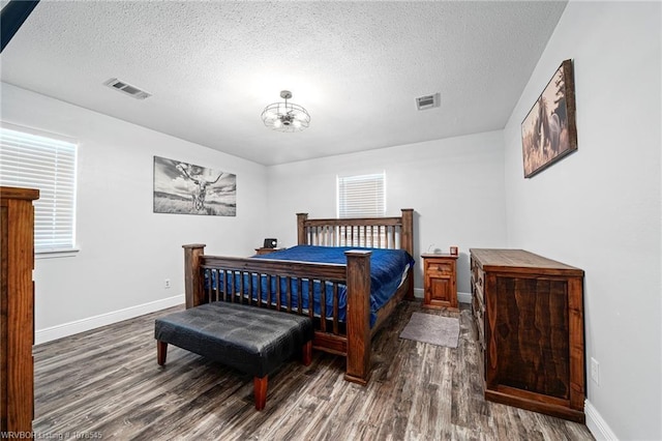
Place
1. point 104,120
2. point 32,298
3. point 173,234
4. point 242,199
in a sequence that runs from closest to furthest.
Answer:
point 32,298 → point 104,120 → point 173,234 → point 242,199

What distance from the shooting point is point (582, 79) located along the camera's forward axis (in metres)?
1.45

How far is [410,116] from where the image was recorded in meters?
3.19

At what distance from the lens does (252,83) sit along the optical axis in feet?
7.77

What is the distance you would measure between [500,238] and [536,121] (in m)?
2.06

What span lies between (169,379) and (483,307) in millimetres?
2421

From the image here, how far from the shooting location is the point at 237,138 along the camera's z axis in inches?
154

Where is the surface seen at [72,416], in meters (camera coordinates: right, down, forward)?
(-1.61, 1.23, 1.58)

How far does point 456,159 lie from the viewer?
394cm

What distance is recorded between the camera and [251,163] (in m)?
5.30

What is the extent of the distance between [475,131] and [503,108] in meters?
0.78

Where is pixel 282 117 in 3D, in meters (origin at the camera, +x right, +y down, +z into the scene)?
(-0.48, -1.02, 2.50)

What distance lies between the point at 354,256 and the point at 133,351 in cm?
234

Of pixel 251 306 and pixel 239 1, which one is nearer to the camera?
pixel 239 1

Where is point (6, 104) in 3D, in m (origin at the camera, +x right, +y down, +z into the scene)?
(-3.09, -1.11, 2.41)

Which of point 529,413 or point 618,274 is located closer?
point 618,274

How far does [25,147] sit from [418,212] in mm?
4853

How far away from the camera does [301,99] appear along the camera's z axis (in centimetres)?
273

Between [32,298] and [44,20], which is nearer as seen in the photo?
[32,298]

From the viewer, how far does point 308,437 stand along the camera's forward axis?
1.41 meters

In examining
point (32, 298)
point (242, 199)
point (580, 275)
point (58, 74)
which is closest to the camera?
point (32, 298)

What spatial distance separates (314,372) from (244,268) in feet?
3.69

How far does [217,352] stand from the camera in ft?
5.73
